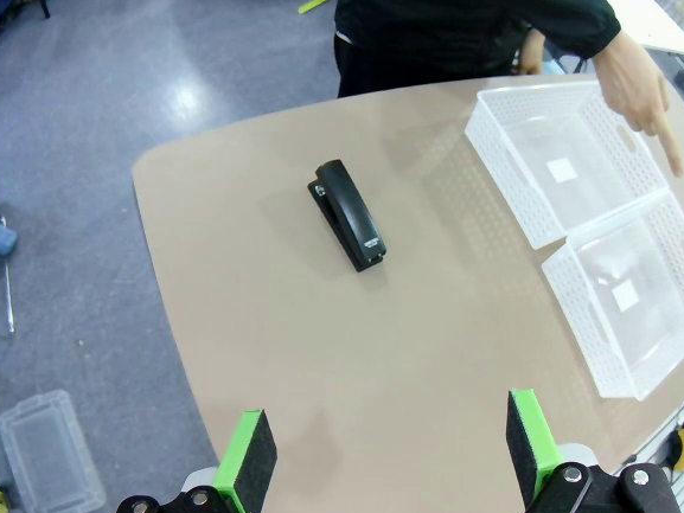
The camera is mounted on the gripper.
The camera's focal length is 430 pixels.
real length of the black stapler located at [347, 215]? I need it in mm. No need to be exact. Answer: 119 millimetres.
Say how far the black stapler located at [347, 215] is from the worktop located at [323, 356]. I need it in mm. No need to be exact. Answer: 146 millimetres.
